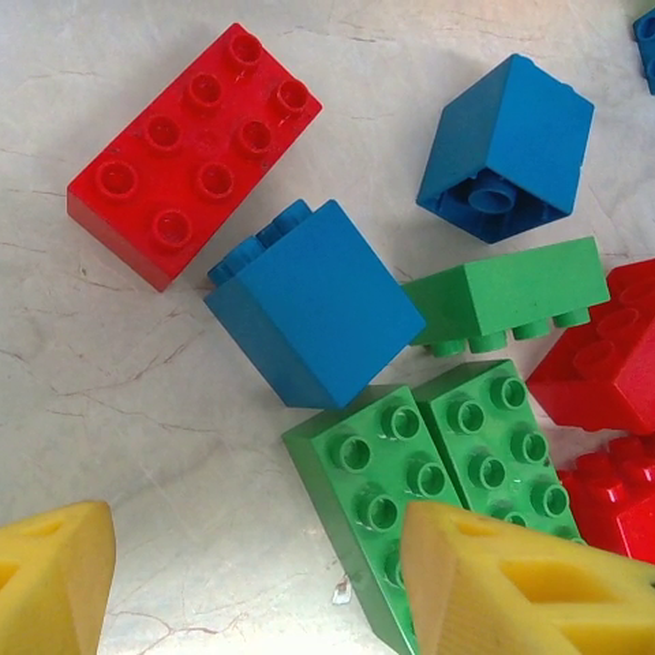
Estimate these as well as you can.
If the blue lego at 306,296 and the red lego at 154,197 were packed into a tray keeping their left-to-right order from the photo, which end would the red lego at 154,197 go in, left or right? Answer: left
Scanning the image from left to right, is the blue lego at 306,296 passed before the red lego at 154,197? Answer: no
